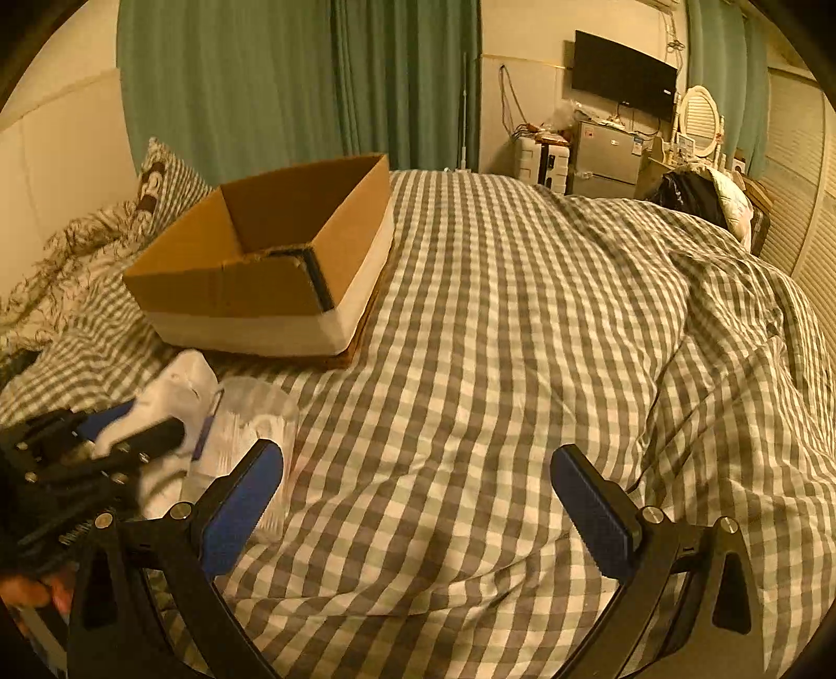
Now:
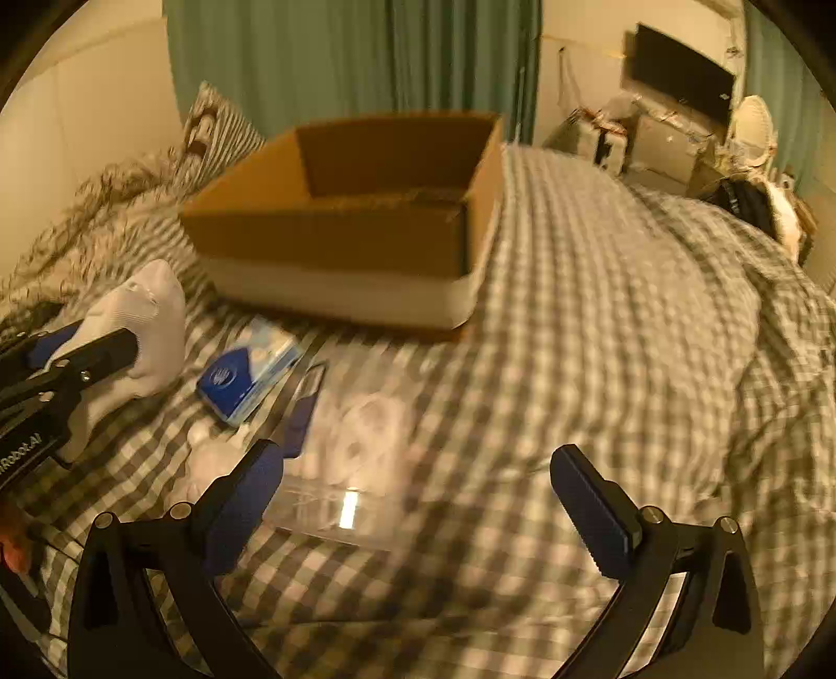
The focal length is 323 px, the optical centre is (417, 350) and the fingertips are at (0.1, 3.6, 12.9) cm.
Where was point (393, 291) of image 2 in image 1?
[280, 329]
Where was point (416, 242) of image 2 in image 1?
[282, 287]
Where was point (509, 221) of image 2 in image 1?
[408, 249]
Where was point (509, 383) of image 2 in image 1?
[379, 399]
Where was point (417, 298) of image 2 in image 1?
[300, 333]
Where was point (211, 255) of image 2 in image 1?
[149, 310]
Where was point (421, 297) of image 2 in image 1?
[303, 332]
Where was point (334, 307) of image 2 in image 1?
[245, 346]
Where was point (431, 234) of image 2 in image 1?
[291, 278]
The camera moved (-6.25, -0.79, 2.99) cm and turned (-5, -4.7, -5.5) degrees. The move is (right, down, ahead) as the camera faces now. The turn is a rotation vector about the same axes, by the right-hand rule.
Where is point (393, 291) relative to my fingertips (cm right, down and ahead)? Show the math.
Same point in image 1: (280, 329)
Lens distortion: too large to triangulate
Estimated depth ≈ 18.6 cm
Right of the camera = (x - centre x) × depth / focal length = (393 - 417) × 18.6 / 323 = -1.4 cm
Down from the camera = (y - centre y) × depth / focal length = (291 - 350) × 18.6 / 323 = -3.4 cm
Offset = (right, down, depth) - fingertips = (-1.4, -3.4, 18.6) - (0.1, 3.6, 12.9) = (-1.5, -7.0, 5.7) cm
Between the fingers? no
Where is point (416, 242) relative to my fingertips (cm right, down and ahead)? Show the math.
Same point in image 1: (282, 287)
Lens distortion: too large to triangulate
Estimated depth ≈ 15.4 cm
Right of the camera ≈ -0.1 cm
Down from the camera ≈ -5.4 cm
Offset = (right, down, depth) - fingertips = (-0.1, -5.4, 15.4) - (0.1, 3.6, 12.9) = (-0.2, -9.0, 2.5) cm
Between the fingers? no
